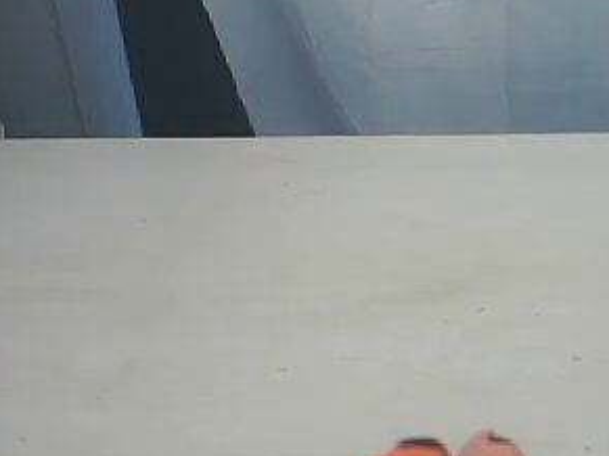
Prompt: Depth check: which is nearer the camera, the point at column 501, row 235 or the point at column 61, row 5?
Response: the point at column 501, row 235

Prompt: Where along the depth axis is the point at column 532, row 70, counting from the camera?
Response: 79.8 cm

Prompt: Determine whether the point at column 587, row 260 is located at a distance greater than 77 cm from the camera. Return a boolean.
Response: false

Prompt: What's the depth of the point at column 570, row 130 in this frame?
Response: 80.8 cm

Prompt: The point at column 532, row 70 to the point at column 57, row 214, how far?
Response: 37.5 cm

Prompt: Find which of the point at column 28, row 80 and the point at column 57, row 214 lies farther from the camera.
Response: the point at column 28, row 80

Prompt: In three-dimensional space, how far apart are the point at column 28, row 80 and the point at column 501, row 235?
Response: 60.5 cm

